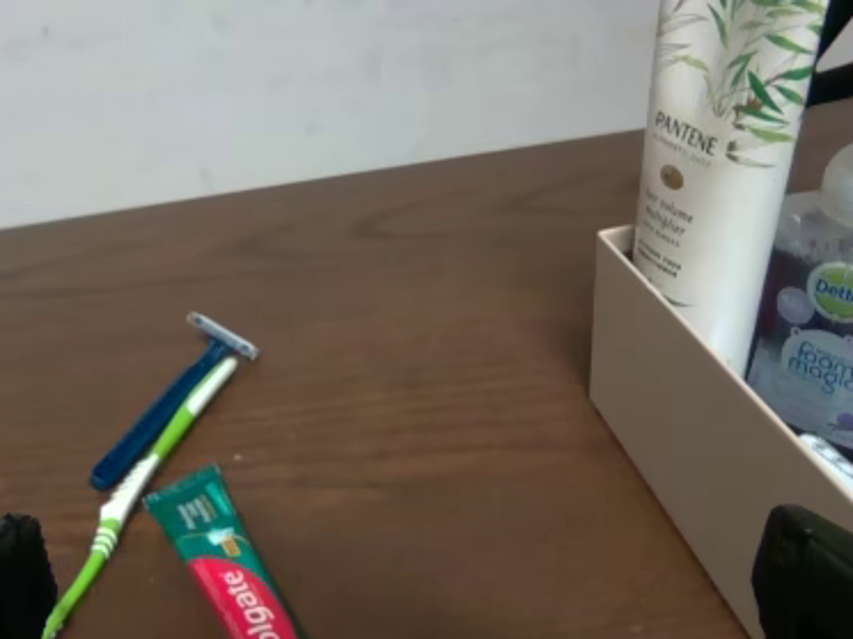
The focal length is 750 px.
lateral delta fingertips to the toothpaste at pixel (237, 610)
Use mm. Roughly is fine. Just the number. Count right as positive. -51
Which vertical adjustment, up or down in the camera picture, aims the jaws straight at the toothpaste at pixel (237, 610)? down
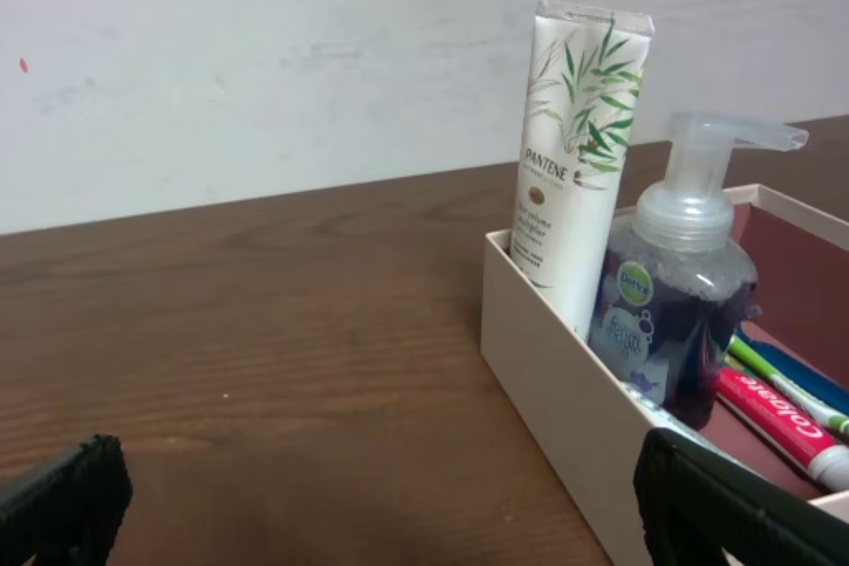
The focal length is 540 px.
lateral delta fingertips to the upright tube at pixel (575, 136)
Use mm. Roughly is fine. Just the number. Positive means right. 93
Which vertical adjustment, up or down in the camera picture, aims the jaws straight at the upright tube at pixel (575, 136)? up
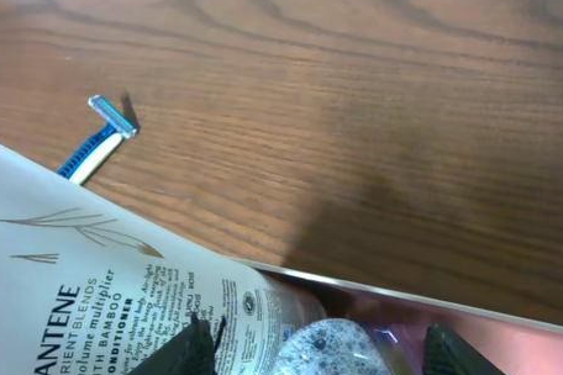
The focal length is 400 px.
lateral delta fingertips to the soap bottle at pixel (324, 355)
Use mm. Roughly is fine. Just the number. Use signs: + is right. 2
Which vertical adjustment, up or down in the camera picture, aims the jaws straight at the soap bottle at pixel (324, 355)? down
